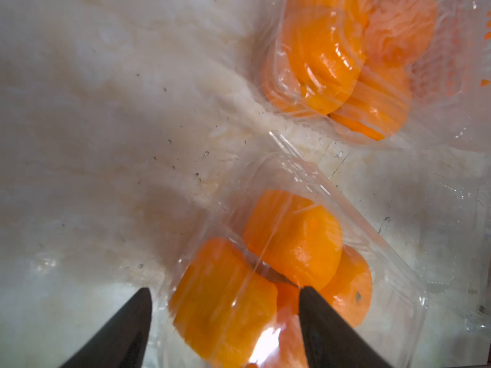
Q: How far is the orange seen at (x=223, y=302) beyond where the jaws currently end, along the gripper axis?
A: Looks like 15 millimetres.
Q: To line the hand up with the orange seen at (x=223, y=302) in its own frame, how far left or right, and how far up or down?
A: Move the gripper 1 millimetre left and 25 millimetres down.
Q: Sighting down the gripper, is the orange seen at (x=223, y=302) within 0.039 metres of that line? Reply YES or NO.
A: YES.
